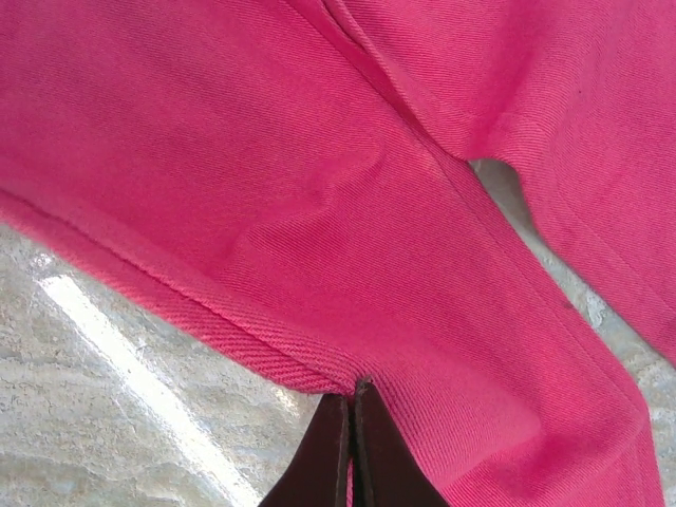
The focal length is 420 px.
1. What is the depth value of the point at [273, 437]?
A: 4.5 in
B: 8.8 in
B
2. Checking: how far is the point at [484, 348] from my camera right now?
A: 3.5 in
B: 13.2 in
C: 8.5 in
D: 5.4 in
C
3. The point at [493, 109] is less than 4 in from camera, true?
A: No
B: Yes
A
4. the camera and the point at [451, 310] more than 20 in apart?
A: No
B: Yes
A
5. How far is the point at [604, 405] from me, looking through this camera?
A: 18.2 in
B: 8.7 in
B
6. I need the actual distance from the point at [604, 405] to the point at [493, 109], not the on-screen one.
A: 6.6 in
B: 3.8 in
C: 2.2 in
D: 1.3 in
A
